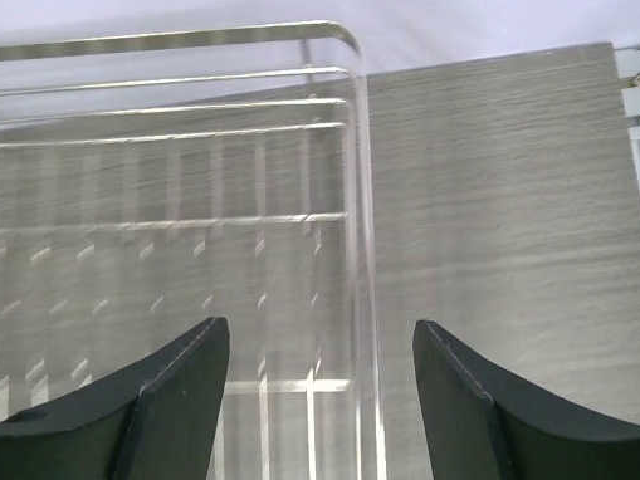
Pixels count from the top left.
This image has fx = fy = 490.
left or right from the jaws to the dish rack at (89, 231):
left
the dish rack at (89, 231) forward separation from the jaw tips along the gripper's pointing direction:
171 millimeters
